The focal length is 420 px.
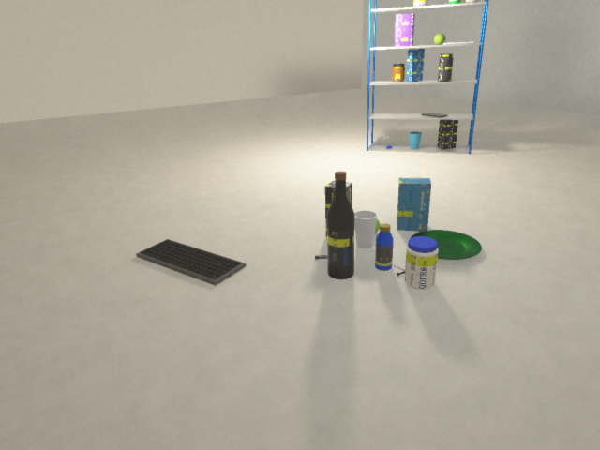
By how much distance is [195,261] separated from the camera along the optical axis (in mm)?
1297

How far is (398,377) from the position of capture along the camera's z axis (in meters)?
0.83

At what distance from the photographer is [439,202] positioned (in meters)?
1.72

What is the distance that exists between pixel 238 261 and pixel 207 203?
610mm

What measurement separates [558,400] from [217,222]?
3.966 feet

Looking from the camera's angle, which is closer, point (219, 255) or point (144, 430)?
point (144, 430)

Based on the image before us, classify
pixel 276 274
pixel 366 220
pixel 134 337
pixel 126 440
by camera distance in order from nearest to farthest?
pixel 126 440
pixel 134 337
pixel 276 274
pixel 366 220

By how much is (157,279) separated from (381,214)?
2.811ft

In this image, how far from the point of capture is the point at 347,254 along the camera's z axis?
116.0cm

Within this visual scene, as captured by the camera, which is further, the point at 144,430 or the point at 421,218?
the point at 421,218

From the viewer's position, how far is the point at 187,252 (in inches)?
53.15

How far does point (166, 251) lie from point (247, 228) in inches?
12.44

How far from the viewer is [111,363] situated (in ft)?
2.97

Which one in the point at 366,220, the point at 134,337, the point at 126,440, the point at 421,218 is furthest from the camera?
the point at 421,218

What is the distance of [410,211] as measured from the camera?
144.8cm

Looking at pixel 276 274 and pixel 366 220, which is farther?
pixel 366 220

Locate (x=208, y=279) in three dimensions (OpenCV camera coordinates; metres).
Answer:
(-0.259, 0.155, 1.193)

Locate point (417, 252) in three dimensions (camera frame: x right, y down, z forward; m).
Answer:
(0.303, 0.071, 1.086)

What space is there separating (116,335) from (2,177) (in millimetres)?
1935

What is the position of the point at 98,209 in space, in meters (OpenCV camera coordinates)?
(-0.867, -0.067, 1.816)

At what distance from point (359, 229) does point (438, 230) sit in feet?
0.98

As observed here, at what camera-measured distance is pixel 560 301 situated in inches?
41.18

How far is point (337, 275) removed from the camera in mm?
1185
